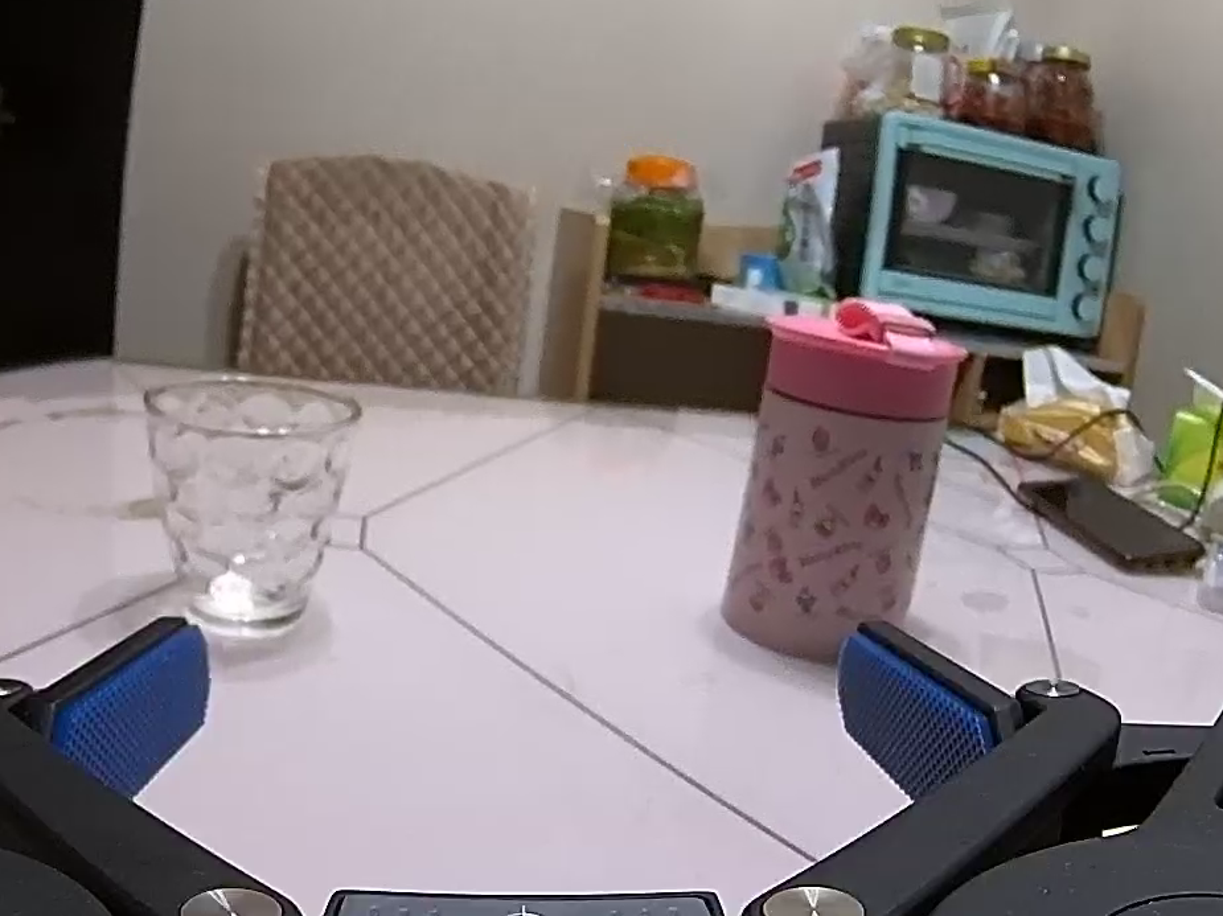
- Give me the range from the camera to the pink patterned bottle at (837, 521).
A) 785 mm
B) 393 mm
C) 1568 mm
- B) 393 mm
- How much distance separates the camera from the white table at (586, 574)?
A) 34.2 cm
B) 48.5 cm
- B) 48.5 cm
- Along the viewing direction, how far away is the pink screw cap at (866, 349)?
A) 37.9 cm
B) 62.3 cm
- A) 37.9 cm
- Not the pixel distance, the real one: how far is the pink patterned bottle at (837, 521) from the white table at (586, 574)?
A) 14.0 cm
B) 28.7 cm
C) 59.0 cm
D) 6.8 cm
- A) 14.0 cm
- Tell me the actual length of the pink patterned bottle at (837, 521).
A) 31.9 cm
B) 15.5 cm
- B) 15.5 cm
